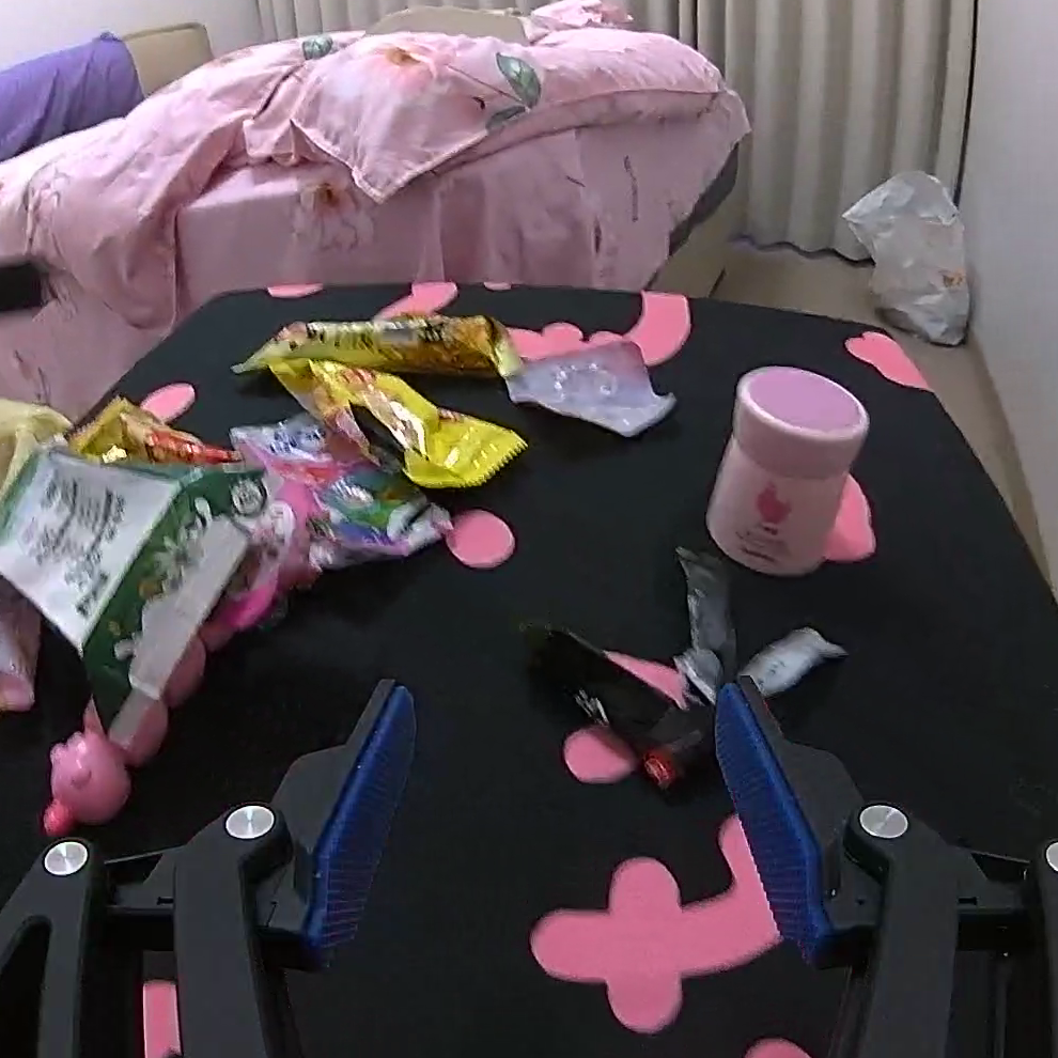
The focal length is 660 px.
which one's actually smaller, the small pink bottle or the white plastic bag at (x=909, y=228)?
small pink bottle

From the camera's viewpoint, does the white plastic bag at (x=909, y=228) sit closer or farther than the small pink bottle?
farther

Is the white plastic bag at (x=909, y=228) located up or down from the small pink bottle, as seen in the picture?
up

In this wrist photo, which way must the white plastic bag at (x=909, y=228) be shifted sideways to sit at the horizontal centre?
left

